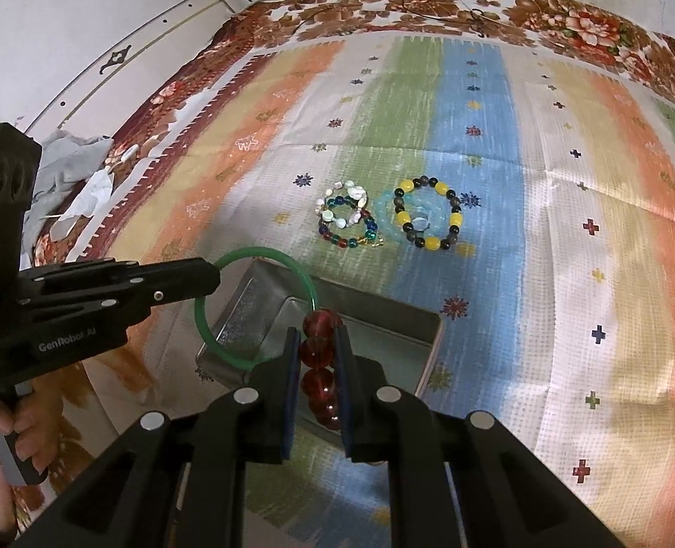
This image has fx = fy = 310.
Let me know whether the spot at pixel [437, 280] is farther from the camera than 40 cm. Nope.
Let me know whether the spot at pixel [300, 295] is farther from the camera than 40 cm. Nope.
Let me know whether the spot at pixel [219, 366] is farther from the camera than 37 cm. Nope.
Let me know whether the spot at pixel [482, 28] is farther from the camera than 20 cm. Yep.
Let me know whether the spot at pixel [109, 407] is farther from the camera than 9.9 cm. Yep.
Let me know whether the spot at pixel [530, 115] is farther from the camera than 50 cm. Nope.
